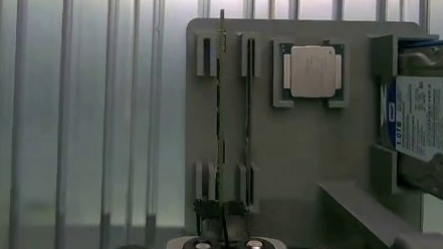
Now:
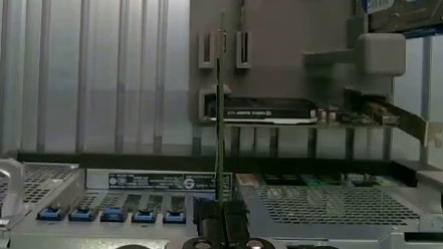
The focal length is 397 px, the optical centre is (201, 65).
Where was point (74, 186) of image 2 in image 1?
out of view
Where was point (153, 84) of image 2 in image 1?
[141, 219]
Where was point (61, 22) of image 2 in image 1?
[34, 147]
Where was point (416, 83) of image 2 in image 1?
out of view
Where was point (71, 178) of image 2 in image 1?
out of view
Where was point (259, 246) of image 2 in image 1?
on the gripper
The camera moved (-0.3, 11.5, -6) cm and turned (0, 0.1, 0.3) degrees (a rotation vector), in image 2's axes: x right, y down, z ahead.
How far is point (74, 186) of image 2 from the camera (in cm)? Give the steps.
In image 1: out of view, so can't triangulate
Depth by eye ≈ 35.1 cm
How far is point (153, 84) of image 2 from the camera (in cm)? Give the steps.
In image 1: (141, 219)
Lens distortion: small
Without the rotation = (141, 219) rotated by (0, -0.1, -0.3) degrees = (141, 219)
Shift in y = 219 - 84 = 135 px
Pixels from centre = 219 - 65 = 154 px
Depth = (focal length · move down - pixels from centre · move ahead) / shift = (397 · 11.5 - 154 · (-6)) / 135 = (4565.5 - (-924)) / 135 = 5489.5 / 135 = 40.7 cm
